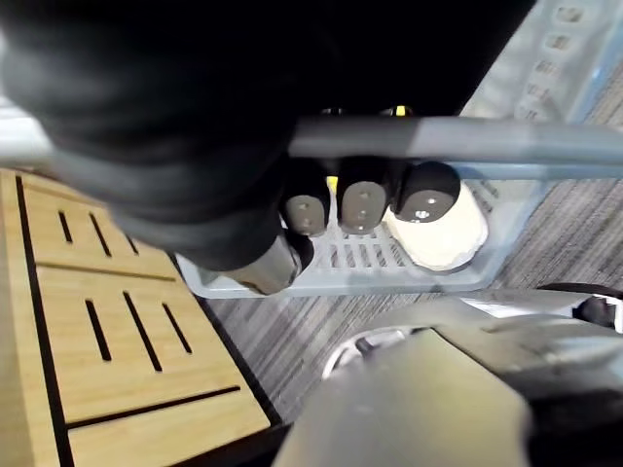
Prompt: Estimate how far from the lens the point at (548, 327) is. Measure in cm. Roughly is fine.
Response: 10 cm.

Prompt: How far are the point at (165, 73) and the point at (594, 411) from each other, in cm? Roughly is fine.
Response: 16 cm.

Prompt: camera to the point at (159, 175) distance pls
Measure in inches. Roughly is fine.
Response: 2 in.

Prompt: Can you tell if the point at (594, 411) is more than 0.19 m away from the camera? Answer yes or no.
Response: No.

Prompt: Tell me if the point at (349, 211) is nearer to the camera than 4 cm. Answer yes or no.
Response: No.

